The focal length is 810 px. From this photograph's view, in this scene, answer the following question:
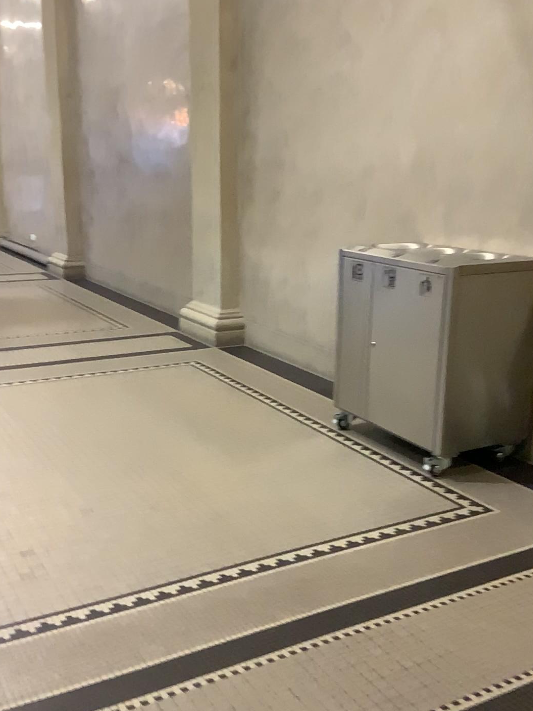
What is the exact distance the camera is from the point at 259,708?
2210 millimetres

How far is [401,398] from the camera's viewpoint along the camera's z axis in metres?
4.18

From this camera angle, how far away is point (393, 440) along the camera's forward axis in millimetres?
4366

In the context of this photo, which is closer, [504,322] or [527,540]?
[527,540]

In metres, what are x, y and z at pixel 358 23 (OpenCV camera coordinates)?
(0.55, -1.98, 4.89)

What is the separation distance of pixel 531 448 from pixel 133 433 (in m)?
2.08

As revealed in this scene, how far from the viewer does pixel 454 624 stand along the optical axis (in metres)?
2.63

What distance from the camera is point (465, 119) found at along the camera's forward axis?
4240 mm

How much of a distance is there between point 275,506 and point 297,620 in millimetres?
901

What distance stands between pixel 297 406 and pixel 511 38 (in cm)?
233

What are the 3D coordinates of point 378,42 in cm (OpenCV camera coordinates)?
(65, -183, 478)

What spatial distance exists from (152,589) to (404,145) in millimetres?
2975

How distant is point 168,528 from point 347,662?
1101 mm

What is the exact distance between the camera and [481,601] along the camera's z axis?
2.77 m

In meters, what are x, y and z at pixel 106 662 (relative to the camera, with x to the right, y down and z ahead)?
(-0.47, 0.91, 2.40)

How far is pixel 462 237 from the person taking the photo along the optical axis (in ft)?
14.3

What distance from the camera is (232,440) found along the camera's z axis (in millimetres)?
4310

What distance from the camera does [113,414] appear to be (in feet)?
15.5

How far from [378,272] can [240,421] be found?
3.82ft
